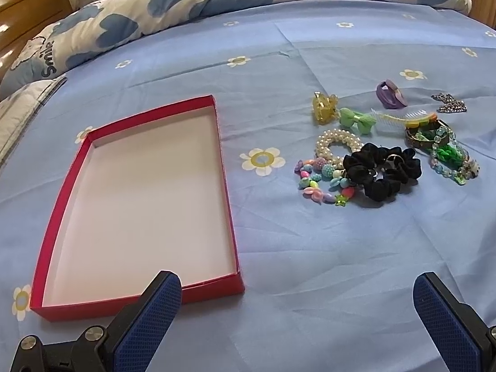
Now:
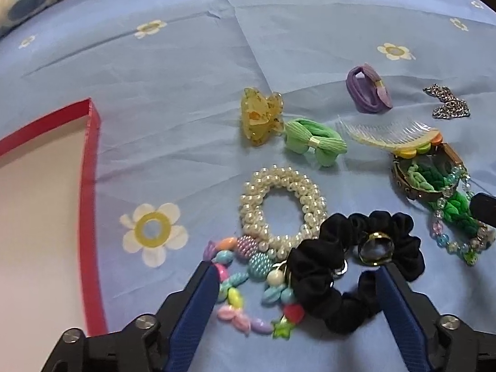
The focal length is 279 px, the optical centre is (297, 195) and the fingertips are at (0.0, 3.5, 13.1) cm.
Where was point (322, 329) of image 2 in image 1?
[364, 201]
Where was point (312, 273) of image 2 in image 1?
[357, 164]
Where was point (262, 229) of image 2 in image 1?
[328, 155]
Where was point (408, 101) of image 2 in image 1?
[419, 103]
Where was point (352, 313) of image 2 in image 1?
[380, 186]
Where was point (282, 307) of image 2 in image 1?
[341, 189]
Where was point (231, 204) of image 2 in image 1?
[310, 148]
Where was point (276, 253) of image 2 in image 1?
[337, 165]
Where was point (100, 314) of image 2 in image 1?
[227, 199]
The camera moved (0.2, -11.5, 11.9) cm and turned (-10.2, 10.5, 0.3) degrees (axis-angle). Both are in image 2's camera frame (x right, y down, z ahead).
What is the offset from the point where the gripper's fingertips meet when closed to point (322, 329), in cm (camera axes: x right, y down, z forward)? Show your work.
Same point in image 1: (364, 201)
Lens distortion: large, but it mostly cancels out here
Corrected for the turn = (364, 201) rotated by (10.2, -10.5, -0.3) degrees = (312, 151)
Disparity in y = 151 - 329 = -178 px
Pixels from centre = 151 - 195 = -44 px
Depth = (focal length × move down - pixels from centre × move ahead) / disparity = (279 × (-11.5) - (-44) × 11.9) / (-178) = (-3208.5 - (-523.6)) / (-178) = -2684.9 / (-178) = 15.1 cm
Right of the camera ≈ 1.5 cm
Down from the camera ≈ 7.9 cm
From the fingertips = (right, down, depth) - fingertips = (1.5, 7.9, 15.1) - (0.0, 3.5, 13.1) = (1.5, 4.4, 2.0) cm
If I closed now, would that point be between the fingertips? no
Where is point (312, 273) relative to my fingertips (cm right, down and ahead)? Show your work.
Same point in image 1: (357, 164)
Lens distortion: small
Corrected for the turn = (357, 164) rotated by (10.2, -10.5, -0.3) degrees = (306, 113)
Disparity in y = 113 - 273 = -160 px
Pixels from centre = 113 - 195 = -82 px
Depth = (focal length × move down - pixels from centre × move ahead) / disparity = (279 × (-11.5) - (-82) × 11.9) / (-160) = (-3208.5 - (-975.8)) / (-160) = -2232.7 / (-160) = 14.0 cm
Right of the camera = (x - centre x) × depth / focal length = (312 - 297) × 14.0 / 279 = 0.8 cm
Down from the camera = (y - centre y) × depth / focal length = (273 - 195) × 14.0 / 279 = 3.9 cm
From the fingertips = (right, down, depth) - fingertips = (0.8, 3.9, 14.0) - (0.0, 3.5, 13.1) = (0.8, 0.4, 0.9) cm
If I closed now, would that point be between the fingertips? maybe
